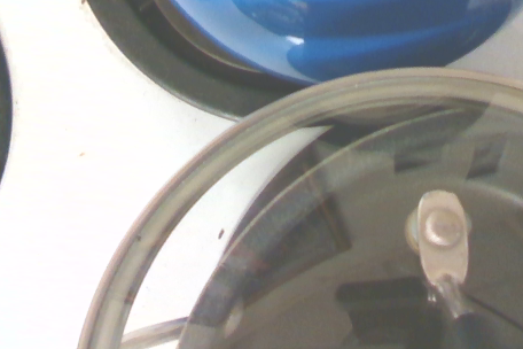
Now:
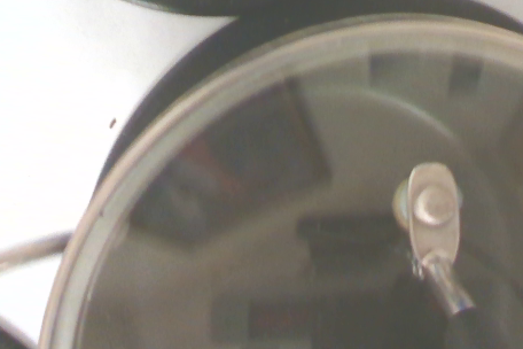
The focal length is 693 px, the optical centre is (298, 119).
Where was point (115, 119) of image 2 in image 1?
[223, 230]
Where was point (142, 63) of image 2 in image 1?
[246, 175]
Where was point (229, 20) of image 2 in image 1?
[325, 128]
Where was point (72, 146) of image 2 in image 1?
[185, 257]
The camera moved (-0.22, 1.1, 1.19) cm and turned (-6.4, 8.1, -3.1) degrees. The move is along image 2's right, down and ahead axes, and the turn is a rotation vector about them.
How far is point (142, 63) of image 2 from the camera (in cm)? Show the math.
Match in image 1: (246, 175)
Lens distortion: small
Corrected for the turn = (246, 175) rotated by (6.4, -8.1, 3.1) degrees = (145, 92)
Disparity in y = 92 - 63 = 29 px
Pixels from centre = 92 - 119 = -27 px
Depth = (focal length * move down - pixels from centre * move ahead) / disparity = (693 * 1.1 - (-27) * 1.19) / 29 = (762.3 - (-32.13)) / 29 = 794.43 / 29 = 27.4 cm
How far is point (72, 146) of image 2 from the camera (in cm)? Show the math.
Match in image 1: (185, 257)
Lens distortion: small
Corrected for the turn = (185, 257) rotated by (6.4, -8.1, 3.1) degrees = (78, 172)
Disparity in y = 172 - 146 = 26 px
Pixels from centre = 172 - 119 = 53 px
Depth = (focal length * move down - pixels from centre * move ahead) / disparity = (693 * 1.1 - 53 * 1.19) / 26 = (762.3 - 63.07) / 26 = 699.23 / 26 = 26.9 cm
